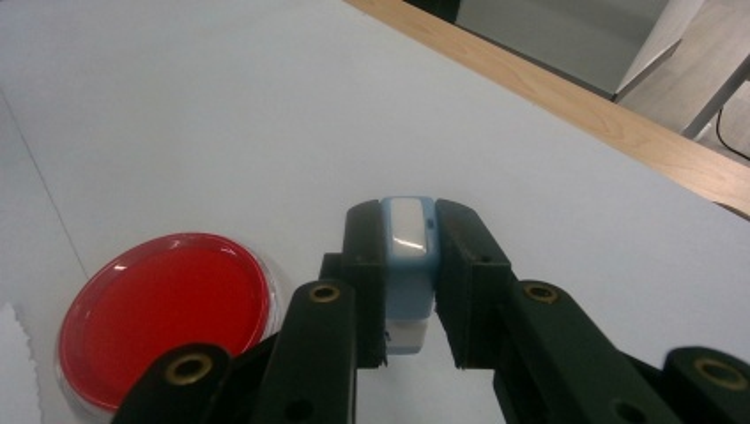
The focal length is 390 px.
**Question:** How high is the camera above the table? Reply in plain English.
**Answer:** The camera is 6.3 inches above the table.

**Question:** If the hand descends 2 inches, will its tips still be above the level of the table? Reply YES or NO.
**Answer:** YES

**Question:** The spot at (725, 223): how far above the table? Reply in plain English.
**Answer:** The spot at (725, 223) is 0.0 inches above the table.

